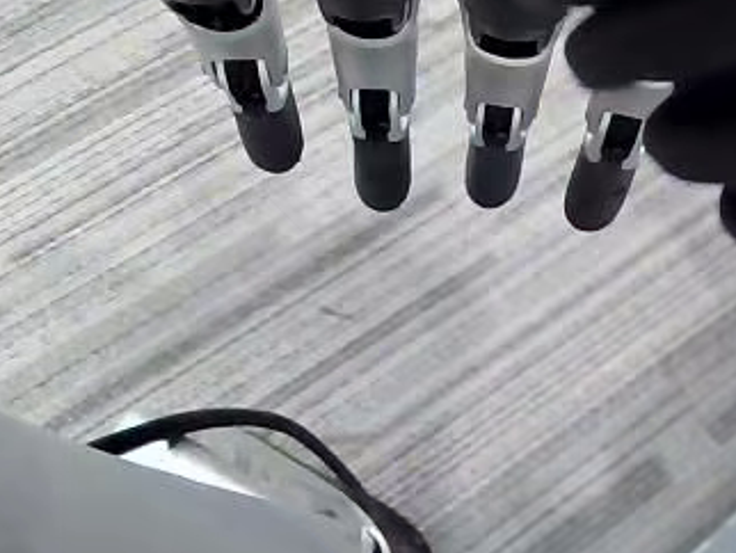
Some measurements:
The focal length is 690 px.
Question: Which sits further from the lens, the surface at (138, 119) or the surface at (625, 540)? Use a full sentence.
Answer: Comparing the surface at (138, 119) and the surface at (625, 540), the more distant object is the surface at (138, 119).

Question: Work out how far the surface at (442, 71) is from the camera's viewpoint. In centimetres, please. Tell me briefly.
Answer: The depth of the surface at (442, 71) is 61.5 centimetres.

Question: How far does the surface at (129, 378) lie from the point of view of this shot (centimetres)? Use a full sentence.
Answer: Looking through the camera, the surface at (129, 378) is about 52.7 centimetres away.

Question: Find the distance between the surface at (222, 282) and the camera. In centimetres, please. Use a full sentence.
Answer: From the viewpoint of this photo, the surface at (222, 282) is 55.3 centimetres away.

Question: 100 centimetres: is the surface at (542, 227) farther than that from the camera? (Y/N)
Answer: N

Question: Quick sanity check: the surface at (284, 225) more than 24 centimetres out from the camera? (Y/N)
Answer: Y

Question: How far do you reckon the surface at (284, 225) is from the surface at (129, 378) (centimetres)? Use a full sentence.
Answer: distance from the surface at (284, 225) to the surface at (129, 378) is roughly 15.9 centimetres

